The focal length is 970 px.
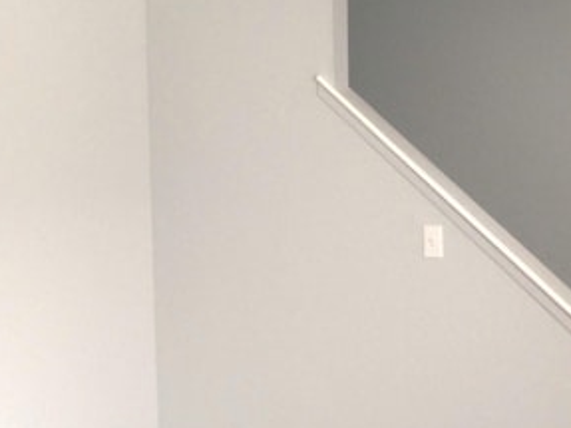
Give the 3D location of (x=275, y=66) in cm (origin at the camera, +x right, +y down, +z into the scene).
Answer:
(-4, -53, 353)

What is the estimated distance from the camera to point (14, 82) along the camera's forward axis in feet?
10.7

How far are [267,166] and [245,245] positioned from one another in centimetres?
31

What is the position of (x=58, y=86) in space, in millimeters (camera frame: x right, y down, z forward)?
(-798, -447, 3433)

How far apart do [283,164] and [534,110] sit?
1185 mm

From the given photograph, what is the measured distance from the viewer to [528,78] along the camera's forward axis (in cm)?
403

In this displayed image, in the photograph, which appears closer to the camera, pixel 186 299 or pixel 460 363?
pixel 460 363

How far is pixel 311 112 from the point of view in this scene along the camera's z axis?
345cm

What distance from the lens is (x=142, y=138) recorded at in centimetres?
380

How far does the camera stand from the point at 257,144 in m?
3.58

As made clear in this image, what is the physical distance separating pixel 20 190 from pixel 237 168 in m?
0.80

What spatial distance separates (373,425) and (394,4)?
2008 mm

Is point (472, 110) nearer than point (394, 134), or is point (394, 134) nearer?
point (394, 134)

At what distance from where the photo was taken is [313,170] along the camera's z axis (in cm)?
346

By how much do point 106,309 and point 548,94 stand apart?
1.98m

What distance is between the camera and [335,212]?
3422mm

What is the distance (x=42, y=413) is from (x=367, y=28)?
2.32m

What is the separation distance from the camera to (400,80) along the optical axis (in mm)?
4410

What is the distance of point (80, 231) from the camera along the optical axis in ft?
11.5

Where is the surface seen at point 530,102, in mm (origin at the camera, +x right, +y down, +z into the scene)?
(1021, -464, 4030)
